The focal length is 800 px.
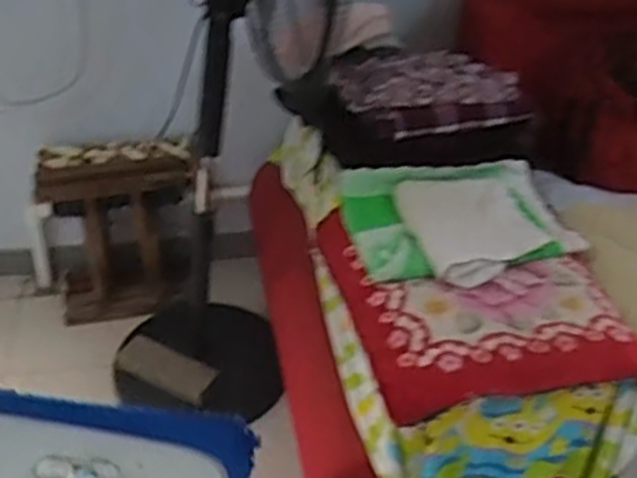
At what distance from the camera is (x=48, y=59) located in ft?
5.601

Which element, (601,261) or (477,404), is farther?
(601,261)

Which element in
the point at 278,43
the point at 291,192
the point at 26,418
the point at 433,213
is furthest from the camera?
the point at 291,192

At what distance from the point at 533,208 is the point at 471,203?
0.199 m

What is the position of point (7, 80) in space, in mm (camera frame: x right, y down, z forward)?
(-675, -344, 1725)

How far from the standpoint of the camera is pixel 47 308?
192.1cm

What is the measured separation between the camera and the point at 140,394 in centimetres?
170.5

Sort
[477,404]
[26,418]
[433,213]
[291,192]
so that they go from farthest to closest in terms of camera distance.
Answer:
[291,192] → [433,213] → [477,404] → [26,418]

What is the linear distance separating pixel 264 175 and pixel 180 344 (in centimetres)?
45.6

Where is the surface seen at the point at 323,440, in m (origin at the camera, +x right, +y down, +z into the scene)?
(0.008, 0.344, 1.365)

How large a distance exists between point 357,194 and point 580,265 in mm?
384

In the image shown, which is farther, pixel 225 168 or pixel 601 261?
pixel 225 168

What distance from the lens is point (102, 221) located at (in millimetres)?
1808

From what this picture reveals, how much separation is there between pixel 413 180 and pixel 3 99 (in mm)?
965

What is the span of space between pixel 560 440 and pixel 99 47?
1215 millimetres

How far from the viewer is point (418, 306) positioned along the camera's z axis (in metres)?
1.170

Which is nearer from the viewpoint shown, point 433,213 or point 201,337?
point 433,213

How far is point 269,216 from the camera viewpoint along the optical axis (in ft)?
6.145

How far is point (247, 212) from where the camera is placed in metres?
1.933

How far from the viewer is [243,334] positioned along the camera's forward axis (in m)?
1.935

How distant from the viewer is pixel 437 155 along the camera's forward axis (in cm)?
144.2

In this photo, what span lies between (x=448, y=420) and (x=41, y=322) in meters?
1.178

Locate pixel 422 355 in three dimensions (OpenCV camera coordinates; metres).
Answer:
(0.143, 0.160, 1.105)
